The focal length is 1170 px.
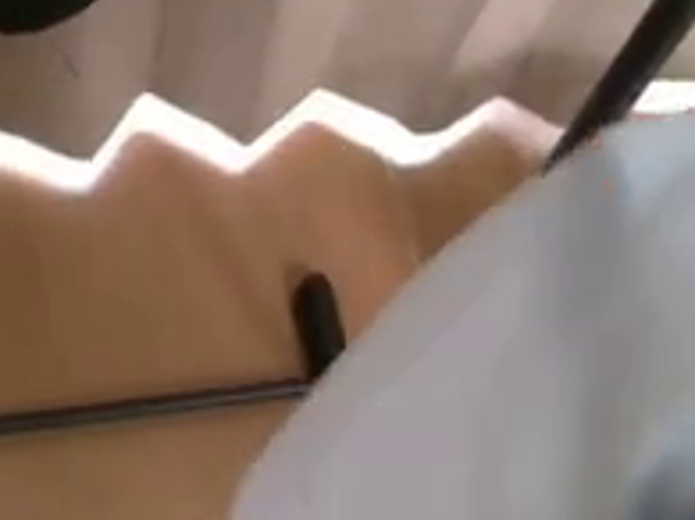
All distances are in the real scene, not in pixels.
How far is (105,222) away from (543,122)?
53.1cm

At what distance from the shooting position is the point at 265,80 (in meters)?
1.228

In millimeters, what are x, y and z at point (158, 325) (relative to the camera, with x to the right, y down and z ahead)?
(-203, 70, 1203)

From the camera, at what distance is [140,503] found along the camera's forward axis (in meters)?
1.099

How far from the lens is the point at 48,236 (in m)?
1.234

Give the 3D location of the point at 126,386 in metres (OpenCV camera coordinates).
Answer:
(-0.228, 0.129, 1.156)

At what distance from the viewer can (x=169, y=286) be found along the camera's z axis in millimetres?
1233

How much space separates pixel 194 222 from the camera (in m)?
1.284

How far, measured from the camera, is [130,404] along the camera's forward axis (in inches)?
44.84

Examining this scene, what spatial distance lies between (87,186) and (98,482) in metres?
0.356

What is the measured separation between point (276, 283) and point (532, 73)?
1.200 feet

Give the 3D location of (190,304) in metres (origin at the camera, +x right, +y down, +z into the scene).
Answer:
(-0.171, 0.048, 1.225)

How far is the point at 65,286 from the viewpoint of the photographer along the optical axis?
3.954 feet

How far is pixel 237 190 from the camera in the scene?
132.2cm

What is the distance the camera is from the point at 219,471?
3.725 feet
